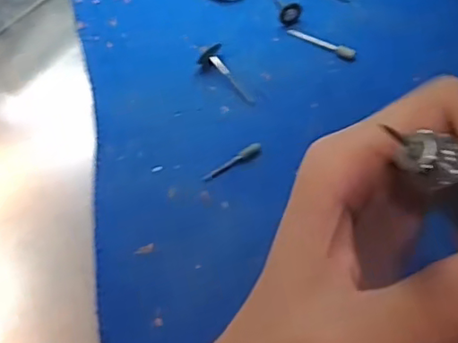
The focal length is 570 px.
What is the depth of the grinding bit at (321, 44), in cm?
41.1
